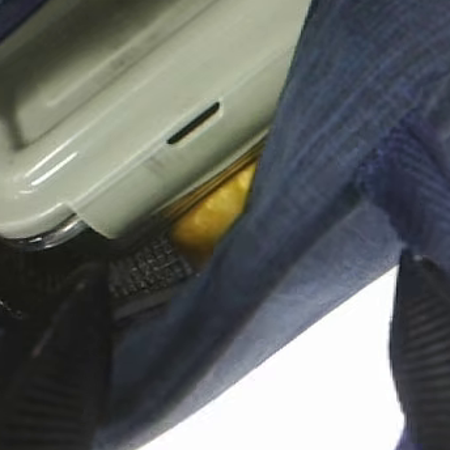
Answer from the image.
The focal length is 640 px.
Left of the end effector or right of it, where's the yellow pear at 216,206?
left
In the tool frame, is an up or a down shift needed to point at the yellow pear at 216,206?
down
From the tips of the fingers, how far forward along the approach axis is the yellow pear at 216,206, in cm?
9.1
